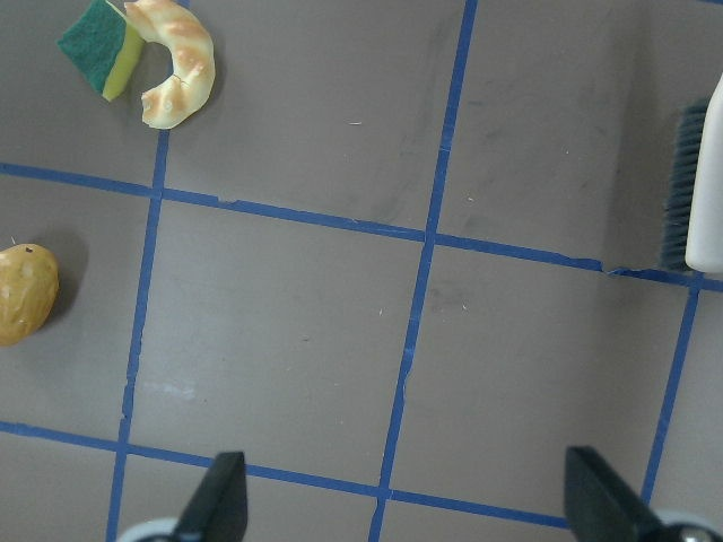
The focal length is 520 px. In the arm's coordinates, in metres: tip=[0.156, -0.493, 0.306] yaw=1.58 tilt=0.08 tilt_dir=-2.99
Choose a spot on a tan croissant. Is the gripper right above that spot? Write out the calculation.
Tan croissant: pixel (164, 23)
Spot straight below the gripper: (384, 328)
Offset right in the picture: about -0.177 m
Offset up in the picture: about 0.260 m
Picture right, in the arm's axes = (cos(yaw), sin(yaw)) = (cos(1.58), sin(1.58)) = (-0.009, 1.000)
Picture up, in the arm's axes = (-sin(yaw), cos(yaw)) = (-1.000, -0.009)
Move = offset right * picture right + offset up * picture up = -0.177 * (-0.009, 1.000) + 0.260 * (-1.000, -0.009) = (-0.258, -0.179) m
New position = tip + move = (0.156, -0.493) + (-0.258, -0.179) = (-0.102, -0.672) m
Length of the move = sqrt((-0.258)^2 + (-0.179)^2) = 0.314 m
Lined up (within 0.02 m)? 0.314 >= 0.02, so no
